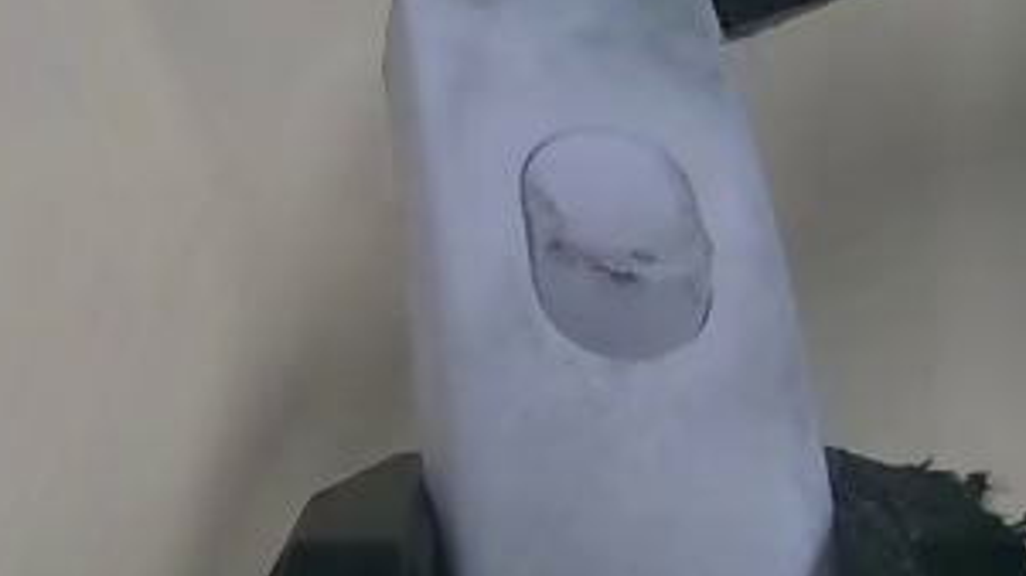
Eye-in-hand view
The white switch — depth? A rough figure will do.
9 cm.
